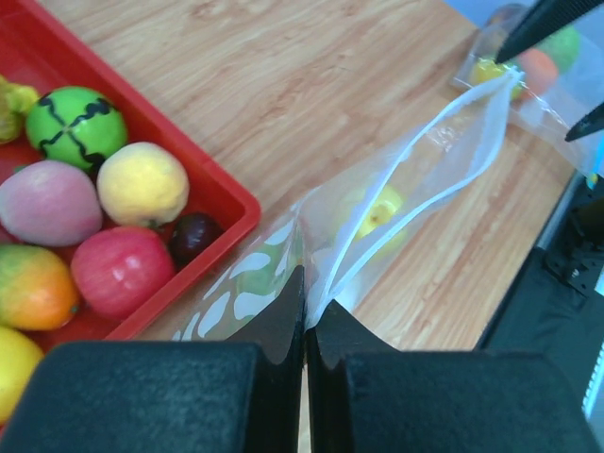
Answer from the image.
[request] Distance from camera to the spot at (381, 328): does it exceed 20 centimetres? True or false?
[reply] True.
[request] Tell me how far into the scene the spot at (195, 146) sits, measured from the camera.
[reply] Around 34.2 centimetres.
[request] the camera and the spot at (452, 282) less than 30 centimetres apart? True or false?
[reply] False.
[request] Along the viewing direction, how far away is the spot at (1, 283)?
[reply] Around 27.8 centimetres.
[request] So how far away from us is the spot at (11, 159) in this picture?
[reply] Around 37.4 centimetres.
